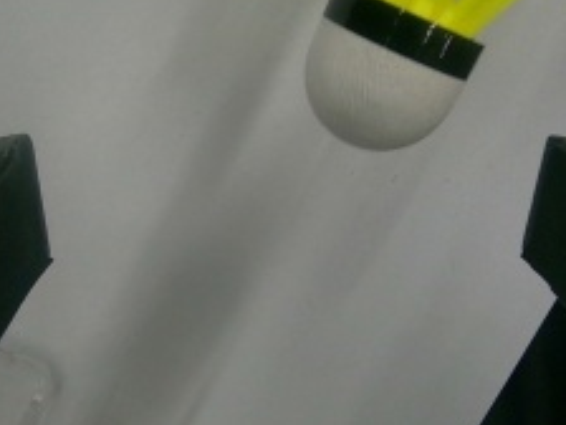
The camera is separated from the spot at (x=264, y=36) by 16.9 cm.
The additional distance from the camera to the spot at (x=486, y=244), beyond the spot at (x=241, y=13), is 4.2 cm.
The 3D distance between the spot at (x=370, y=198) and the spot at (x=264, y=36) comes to 6.6 cm.
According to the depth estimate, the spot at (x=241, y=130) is 17.6 cm from the camera.
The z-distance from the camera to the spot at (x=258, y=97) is 17.4 cm.
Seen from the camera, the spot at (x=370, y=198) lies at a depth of 19.2 cm.
